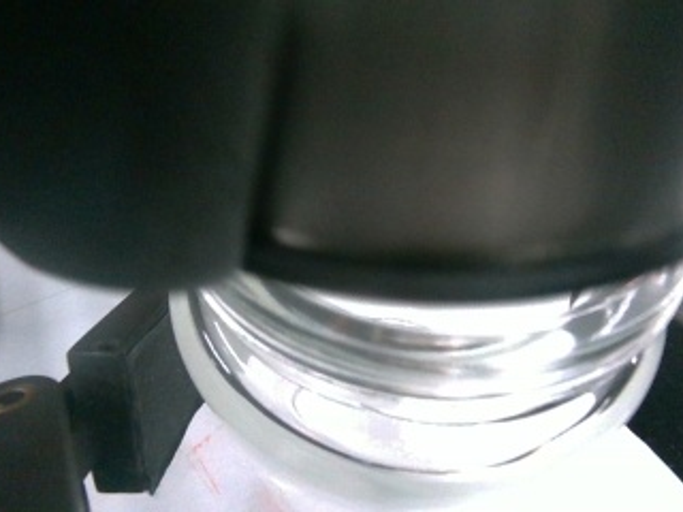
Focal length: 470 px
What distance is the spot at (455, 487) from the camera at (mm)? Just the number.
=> 66
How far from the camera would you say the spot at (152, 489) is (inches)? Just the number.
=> 2.8
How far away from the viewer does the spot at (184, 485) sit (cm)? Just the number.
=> 18.6
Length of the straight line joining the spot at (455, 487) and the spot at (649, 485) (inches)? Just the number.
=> 6.3
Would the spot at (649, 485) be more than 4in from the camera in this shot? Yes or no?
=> yes
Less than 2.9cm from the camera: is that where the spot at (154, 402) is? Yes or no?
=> no
